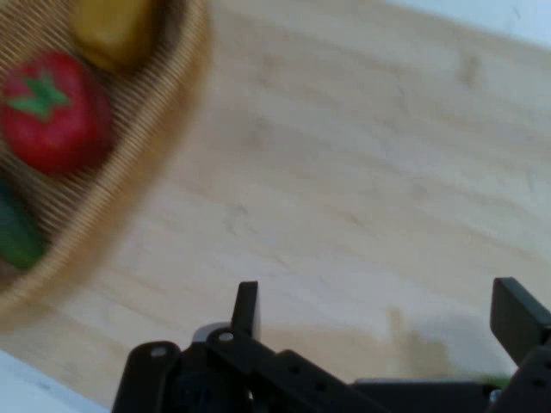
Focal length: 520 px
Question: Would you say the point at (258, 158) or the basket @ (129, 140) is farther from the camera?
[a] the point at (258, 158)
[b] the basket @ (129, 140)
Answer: a

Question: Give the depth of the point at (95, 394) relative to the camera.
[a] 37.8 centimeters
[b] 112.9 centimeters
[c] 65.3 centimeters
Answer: a

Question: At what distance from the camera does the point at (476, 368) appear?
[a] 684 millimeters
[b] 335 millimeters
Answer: b

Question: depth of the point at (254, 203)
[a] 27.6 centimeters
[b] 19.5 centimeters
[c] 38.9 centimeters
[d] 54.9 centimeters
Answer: c

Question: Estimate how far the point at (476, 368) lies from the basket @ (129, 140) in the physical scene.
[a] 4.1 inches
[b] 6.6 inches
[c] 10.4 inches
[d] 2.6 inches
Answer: c

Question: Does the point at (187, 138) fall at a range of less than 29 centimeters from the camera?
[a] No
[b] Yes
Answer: a

